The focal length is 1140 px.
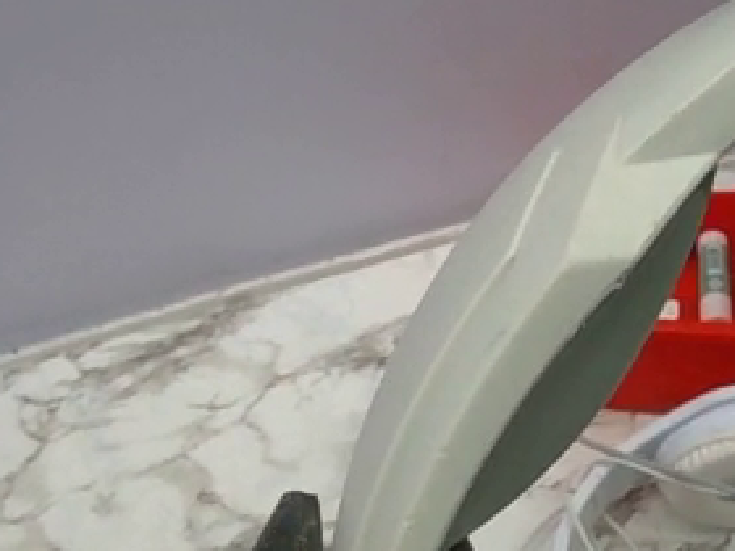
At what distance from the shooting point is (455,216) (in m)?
0.804

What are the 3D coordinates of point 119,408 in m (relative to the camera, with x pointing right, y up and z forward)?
(-0.154, -0.084, 0.714)

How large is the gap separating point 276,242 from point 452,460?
2.262ft

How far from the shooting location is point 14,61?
65.5cm

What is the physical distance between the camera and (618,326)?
0.108m

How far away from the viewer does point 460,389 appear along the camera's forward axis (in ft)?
0.315

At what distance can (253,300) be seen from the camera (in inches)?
30.44

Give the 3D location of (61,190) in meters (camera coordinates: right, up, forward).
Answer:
(-0.186, 0.051, 0.714)

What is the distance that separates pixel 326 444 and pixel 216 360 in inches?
4.26

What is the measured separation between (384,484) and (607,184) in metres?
0.032

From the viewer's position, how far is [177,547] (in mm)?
629

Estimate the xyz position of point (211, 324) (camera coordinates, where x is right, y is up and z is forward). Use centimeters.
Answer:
(-10.2, -3.4, 76.1)

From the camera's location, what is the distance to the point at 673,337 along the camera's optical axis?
60.2 centimetres

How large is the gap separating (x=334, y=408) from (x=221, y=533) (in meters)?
0.107

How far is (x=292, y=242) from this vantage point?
784mm

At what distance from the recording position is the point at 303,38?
0.688 m
